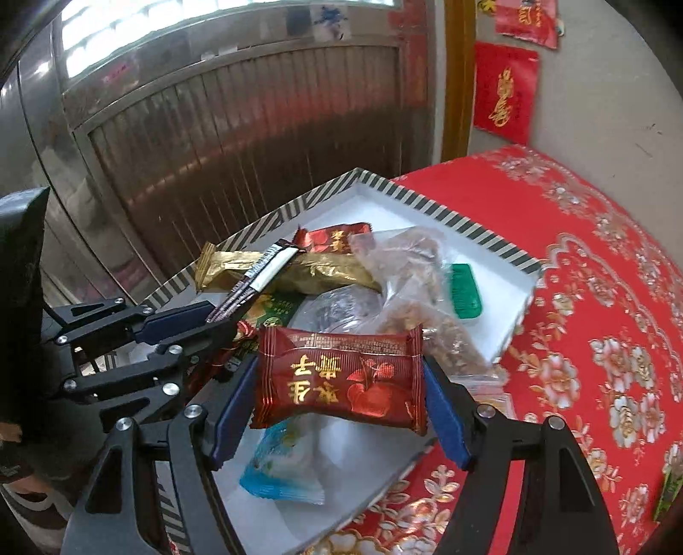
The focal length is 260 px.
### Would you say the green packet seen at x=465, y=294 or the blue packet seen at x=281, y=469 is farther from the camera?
green packet

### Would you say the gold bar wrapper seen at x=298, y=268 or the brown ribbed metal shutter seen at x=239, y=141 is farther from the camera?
brown ribbed metal shutter

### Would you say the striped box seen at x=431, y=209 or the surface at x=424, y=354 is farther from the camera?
striped box seen at x=431, y=209

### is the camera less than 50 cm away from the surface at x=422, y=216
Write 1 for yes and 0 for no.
1

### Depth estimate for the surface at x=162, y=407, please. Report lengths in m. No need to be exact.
0.08

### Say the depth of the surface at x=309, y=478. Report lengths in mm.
121

